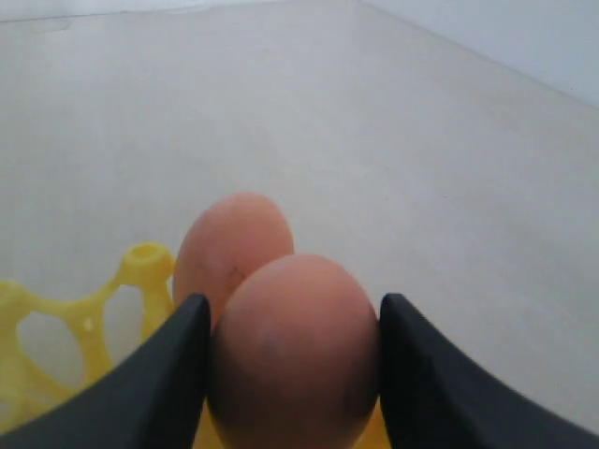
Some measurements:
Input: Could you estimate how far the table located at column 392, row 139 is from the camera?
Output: 34.6 cm.
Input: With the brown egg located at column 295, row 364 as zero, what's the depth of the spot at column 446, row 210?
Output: 17.9 cm.
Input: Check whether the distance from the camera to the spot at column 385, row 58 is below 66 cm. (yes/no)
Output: Yes.
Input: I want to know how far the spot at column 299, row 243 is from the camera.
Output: 24.4 cm.
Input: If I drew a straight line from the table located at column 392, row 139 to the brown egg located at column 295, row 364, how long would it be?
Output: 27.3 cm.
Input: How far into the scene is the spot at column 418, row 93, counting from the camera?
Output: 42.4 cm.
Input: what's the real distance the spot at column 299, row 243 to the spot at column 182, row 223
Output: 6.6 cm.
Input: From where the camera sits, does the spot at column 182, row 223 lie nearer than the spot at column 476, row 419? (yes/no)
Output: No.
